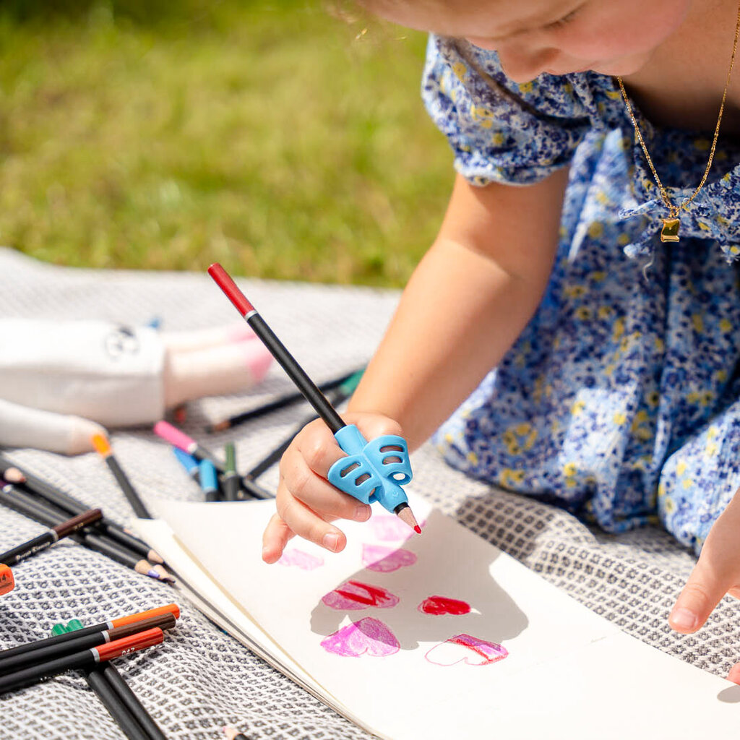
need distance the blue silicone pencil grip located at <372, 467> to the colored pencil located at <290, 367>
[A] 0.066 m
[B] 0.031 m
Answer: A
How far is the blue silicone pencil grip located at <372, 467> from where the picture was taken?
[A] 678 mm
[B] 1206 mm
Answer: A
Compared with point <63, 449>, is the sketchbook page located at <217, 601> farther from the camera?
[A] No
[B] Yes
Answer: A
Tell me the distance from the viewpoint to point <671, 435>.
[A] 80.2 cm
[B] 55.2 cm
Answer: A
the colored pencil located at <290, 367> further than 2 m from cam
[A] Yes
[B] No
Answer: B
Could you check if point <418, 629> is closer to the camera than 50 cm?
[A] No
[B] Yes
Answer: A
